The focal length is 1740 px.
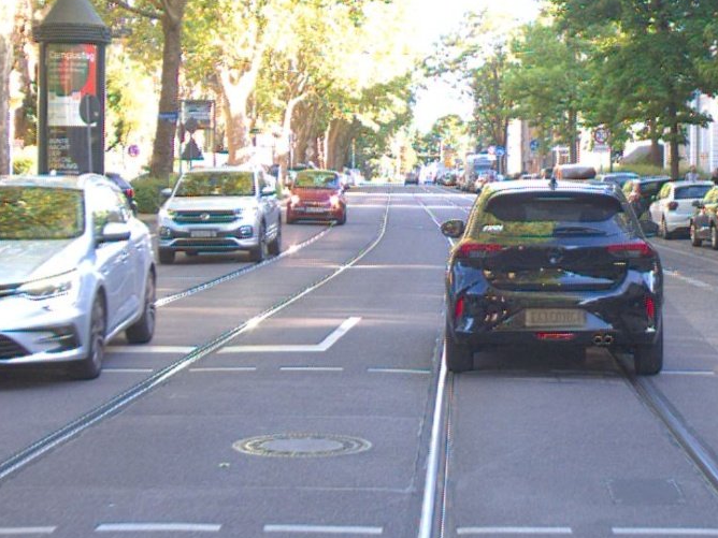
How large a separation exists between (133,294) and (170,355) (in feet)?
1.92

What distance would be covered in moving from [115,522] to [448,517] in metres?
1.50

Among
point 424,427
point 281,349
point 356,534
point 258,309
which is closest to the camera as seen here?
point 356,534

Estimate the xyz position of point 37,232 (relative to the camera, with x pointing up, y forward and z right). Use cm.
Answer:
(27, 1367, -248)

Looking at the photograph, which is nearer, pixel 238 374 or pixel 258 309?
pixel 238 374

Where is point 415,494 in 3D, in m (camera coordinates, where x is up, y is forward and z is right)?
(-1.01, 8.26, 0.27)

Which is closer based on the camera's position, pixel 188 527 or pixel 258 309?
pixel 188 527

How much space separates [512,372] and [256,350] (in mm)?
2501

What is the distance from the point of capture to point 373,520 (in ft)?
25.3

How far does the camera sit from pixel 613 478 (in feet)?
28.4

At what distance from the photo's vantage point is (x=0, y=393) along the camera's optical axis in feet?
39.9

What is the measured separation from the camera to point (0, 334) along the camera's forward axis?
1254 cm

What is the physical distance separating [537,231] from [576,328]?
0.78 metres

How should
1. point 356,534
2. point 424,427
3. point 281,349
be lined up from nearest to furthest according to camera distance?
1. point 356,534
2. point 424,427
3. point 281,349

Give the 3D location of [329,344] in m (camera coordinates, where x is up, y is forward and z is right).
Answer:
(-0.61, 14.98, -0.25)

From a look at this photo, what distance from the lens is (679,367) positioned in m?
13.4

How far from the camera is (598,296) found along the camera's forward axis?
41.1ft

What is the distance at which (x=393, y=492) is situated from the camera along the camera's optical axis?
829 cm

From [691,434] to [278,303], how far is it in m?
9.98

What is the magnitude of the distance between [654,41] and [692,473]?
4028 cm

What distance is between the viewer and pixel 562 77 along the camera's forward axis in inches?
3082

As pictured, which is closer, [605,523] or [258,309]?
[605,523]

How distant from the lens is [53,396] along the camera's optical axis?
465 inches
